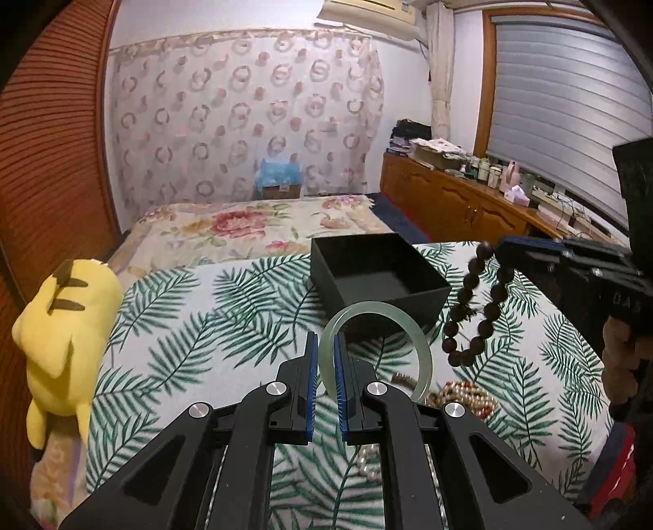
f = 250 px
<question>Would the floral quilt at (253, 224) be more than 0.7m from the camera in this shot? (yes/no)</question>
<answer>yes</answer>
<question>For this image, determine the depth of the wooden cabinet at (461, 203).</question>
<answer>1.42m</answer>
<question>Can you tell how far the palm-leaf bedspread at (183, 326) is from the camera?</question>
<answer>0.25m</answer>
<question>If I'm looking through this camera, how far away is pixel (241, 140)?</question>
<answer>1.70m</answer>
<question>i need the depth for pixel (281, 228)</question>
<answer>1.11m</answer>
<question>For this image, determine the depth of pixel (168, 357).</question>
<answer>0.21m</answer>
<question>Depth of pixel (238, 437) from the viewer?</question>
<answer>0.06m</answer>
